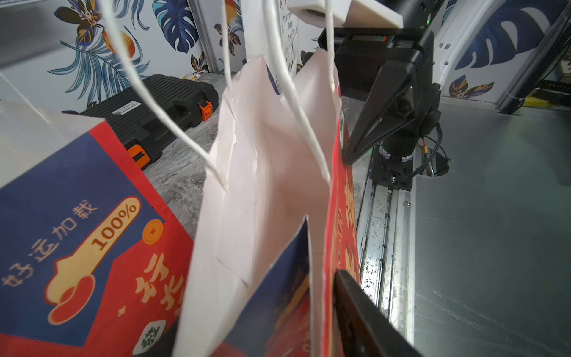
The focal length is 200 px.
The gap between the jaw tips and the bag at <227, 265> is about 1.1 inches.
